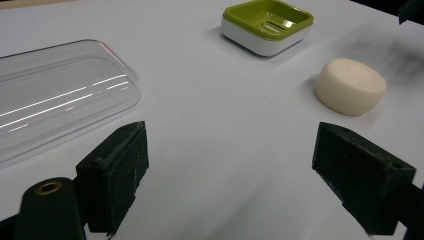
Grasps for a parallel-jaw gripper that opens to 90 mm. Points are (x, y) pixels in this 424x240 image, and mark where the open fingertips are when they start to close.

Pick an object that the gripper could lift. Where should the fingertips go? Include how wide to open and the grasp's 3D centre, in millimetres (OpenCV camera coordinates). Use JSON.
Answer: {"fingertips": [[308, 75], [379, 115]], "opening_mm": 88, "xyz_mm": [150, -30, 250]}

